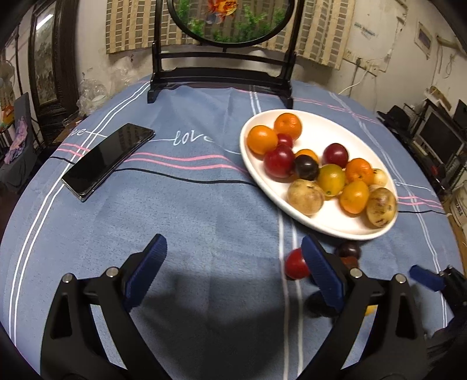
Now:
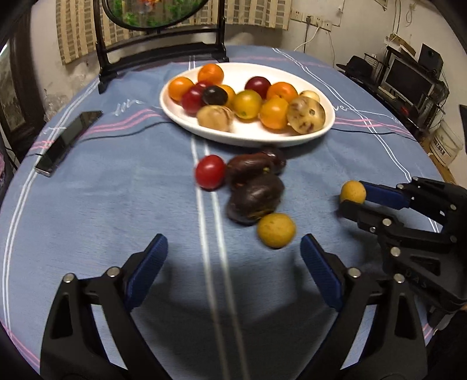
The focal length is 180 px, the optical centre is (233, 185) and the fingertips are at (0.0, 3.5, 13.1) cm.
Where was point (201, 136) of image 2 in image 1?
[289, 215]
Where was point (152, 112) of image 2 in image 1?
[226, 161]
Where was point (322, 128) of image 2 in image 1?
[391, 220]
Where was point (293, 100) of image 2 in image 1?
[375, 190]
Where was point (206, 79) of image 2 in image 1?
[285, 132]
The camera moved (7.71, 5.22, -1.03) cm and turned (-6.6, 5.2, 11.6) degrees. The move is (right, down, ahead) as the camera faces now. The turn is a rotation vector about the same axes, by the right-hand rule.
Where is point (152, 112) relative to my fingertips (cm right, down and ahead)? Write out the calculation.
In image 1: (226, 161)
Lens distortion: too large to triangulate
Depth by eye ≈ 21.4 cm
Right of the camera ≈ -11.2 cm
Down from the camera ≈ -10.0 cm
Offset = (right, down, depth) - fingertips = (-11.2, -10.0, 21.4) - (0.0, 3.5, 13.1) = (-11.2, -13.5, 8.3) cm
If I closed now, would that point be between the fingertips? no
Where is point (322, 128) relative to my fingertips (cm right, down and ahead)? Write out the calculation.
In image 1: (391, 220)
Lens distortion: too large to triangulate
Depth by eye ≈ 18.1 cm
Right of the camera ≈ 10.3 cm
Down from the camera ≈ -6.5 cm
Offset = (right, down, depth) - fingertips = (10.3, -6.5, 18.1) - (0.0, 3.5, 13.1) = (10.3, -10.0, 5.0) cm
If I closed now, would that point be between the fingertips? no
